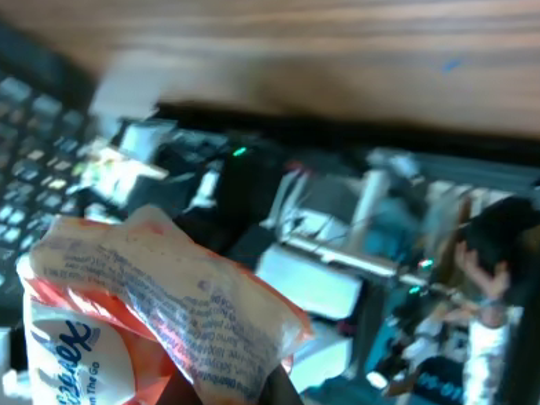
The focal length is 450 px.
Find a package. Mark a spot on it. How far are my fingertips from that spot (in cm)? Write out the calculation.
Where the fingertips would meet: at (233, 375), depth ≈ 9.5 cm
Package: at (148, 309), depth ≈ 8.7 cm
Forward = object depth - fingertip depth = 8.7 - 9.5 = -0.8 cm
Right of the fingertips ≈ -1.7 cm
Down from the fingertips ≈ -1.6 cm
Total distance = √(forward² + right² + down²) = √((-0.8)² + (-1.7)² + (-1.6)²) = 2.5 cm
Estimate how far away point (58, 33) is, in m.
0.378
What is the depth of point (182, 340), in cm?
8.2
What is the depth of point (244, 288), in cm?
8.9
